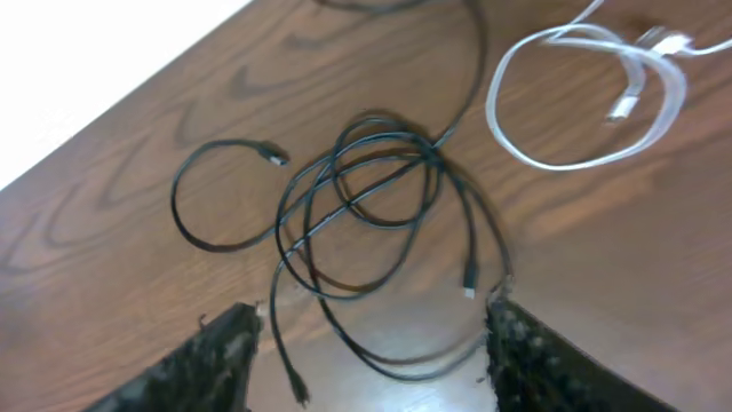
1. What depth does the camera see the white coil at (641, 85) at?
approximately 284 millimetres
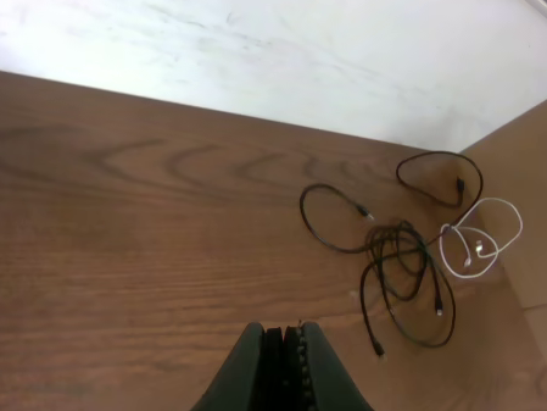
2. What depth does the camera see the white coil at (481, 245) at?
approximately 917 millimetres
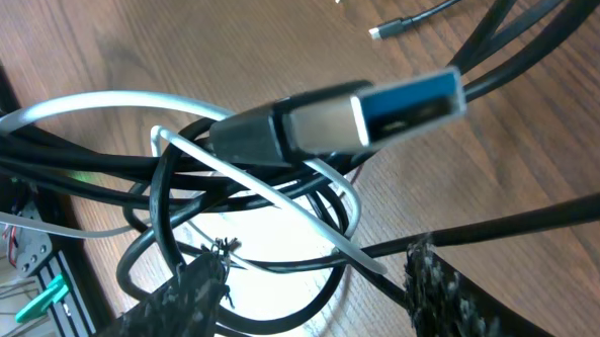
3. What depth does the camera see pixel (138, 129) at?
approximately 356 millimetres
